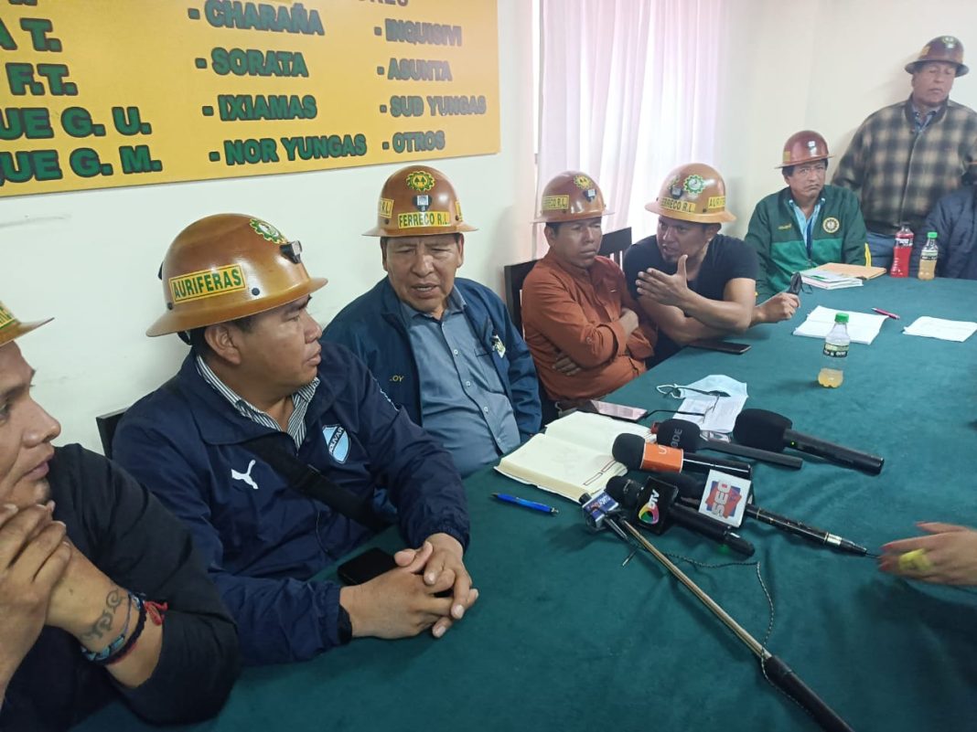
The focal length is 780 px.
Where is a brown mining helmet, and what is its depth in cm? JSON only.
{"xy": [230, 272], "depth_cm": 120.7}
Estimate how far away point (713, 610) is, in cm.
102.4
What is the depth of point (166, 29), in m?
1.537
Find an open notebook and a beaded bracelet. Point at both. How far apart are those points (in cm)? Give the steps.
Open notebook: pixel (572, 455), depth ≈ 139.7 cm
Beaded bracelet: pixel (117, 641), depth ≈ 89.4 cm
Difference in the image plane ≈ 59.4 cm
Depth difference = 139.7 - 89.4 = 50.3 cm
Distance = √(difference in the image plane² + depth difference²) = √(59.4² + 50.3²) = 77.8 cm
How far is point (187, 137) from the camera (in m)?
1.604
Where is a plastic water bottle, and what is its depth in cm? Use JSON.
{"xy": [835, 353], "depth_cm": 191.1}
